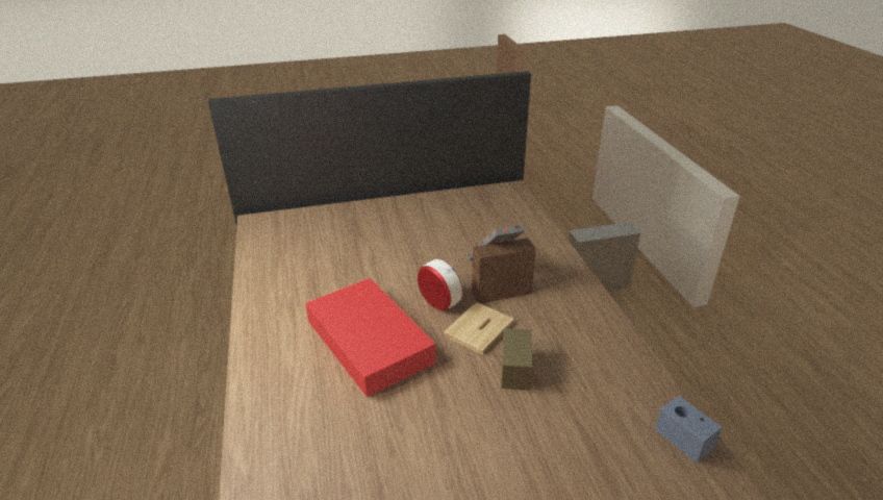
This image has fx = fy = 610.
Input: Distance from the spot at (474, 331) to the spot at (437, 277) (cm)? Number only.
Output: 11
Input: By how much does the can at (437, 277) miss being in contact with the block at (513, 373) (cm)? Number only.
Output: 11
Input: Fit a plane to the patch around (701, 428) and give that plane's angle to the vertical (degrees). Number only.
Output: 90
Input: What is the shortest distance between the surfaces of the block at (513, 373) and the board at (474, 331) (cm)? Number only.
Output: 2
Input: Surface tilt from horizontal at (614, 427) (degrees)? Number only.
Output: 0
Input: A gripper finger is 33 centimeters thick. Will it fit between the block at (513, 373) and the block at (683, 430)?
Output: No.
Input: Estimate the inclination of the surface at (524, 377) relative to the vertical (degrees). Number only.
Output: 0
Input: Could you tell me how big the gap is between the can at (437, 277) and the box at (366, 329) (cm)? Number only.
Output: 6
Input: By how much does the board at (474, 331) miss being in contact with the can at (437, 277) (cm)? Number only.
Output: 2
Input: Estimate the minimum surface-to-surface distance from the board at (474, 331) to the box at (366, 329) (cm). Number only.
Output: 5
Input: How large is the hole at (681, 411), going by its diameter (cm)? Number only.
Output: 2
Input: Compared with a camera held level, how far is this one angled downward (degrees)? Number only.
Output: 34
